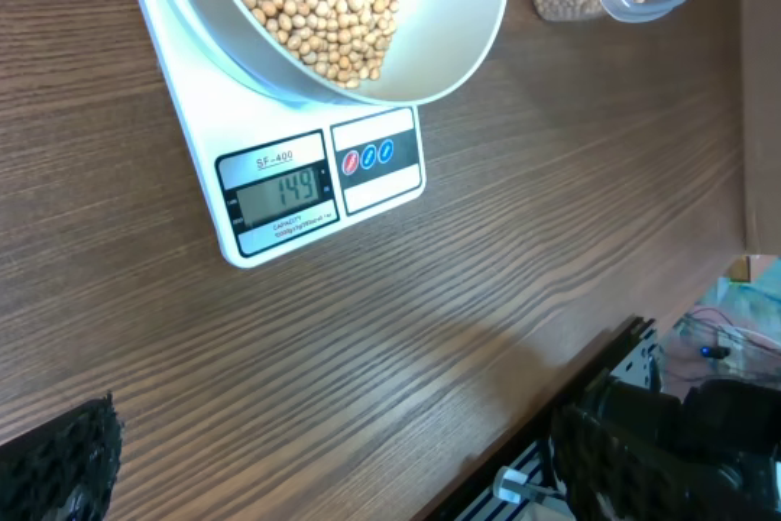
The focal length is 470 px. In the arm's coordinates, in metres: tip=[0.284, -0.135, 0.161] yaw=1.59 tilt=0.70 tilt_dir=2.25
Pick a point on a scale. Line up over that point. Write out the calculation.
Scale: at (310, 165)
Going straight down, the gripper lands at: (157, 310)
Gap right in the image ≈ 0.080 m
Gap up in the image ≈ 0.078 m
Image right, in the arm's axes = (cos(yaw), sin(yaw)) = (cos(1.59), sin(1.59)) = (-0.019, 1.000)
Image up, in the arm's axes = (-sin(yaw), cos(yaw)) = (-1.000, -0.019)
Move = gap right · image right + gap up · image up = 0.080 · (-0.019, 1.000) + 0.078 · (-1.000, -0.019) = (-0.080, 0.079) m
New position = tip + move = (0.284, -0.135) + (-0.080, 0.079) = (0.204, -0.056) m
Distance to move = √((-0.080)² + 0.079²) = 0.112 m
Lined up to begin with (within 0.02 m)? 0.112 ≥ 0.02, so no
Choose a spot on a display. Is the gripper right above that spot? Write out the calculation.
Display: at (284, 194)
Going straight down, the gripper lands at: (157, 310)
Gap right in the image ≈ 0.063 m
Gap up in the image ≈ 0.062 m
Image right, in the arm's axes = (cos(yaw), sin(yaw)) = (cos(1.59), sin(1.59)) = (-0.019, 1.000)
Image up, in the arm's axes = (-sin(yaw), cos(yaw)) = (-1.000, -0.019)
Move = gap right · image right + gap up · image up = 0.063 · (-0.019, 1.000) + 0.062 · (-1.000, -0.019) = (-0.063, 0.062) m
New position = tip + move = (0.284, -0.135) + (-0.063, 0.062) = (0.221, -0.073) m
Distance to move = √((-0.063)² + 0.062²) = 0.088 m
Lined up (within 0.02 m)? 0.088 ≥ 0.02, so no
